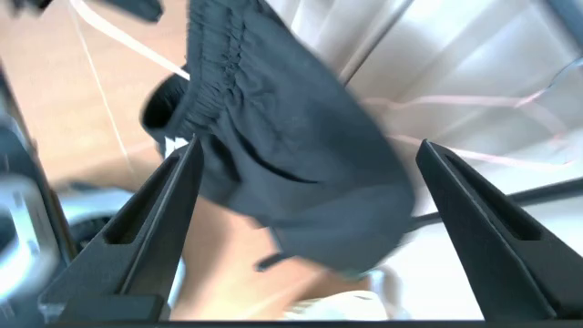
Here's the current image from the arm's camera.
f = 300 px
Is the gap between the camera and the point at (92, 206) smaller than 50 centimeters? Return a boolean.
False
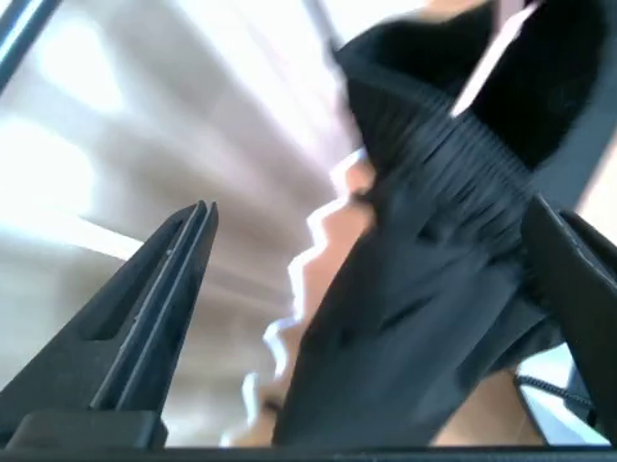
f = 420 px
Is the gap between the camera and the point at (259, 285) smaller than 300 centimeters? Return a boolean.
True
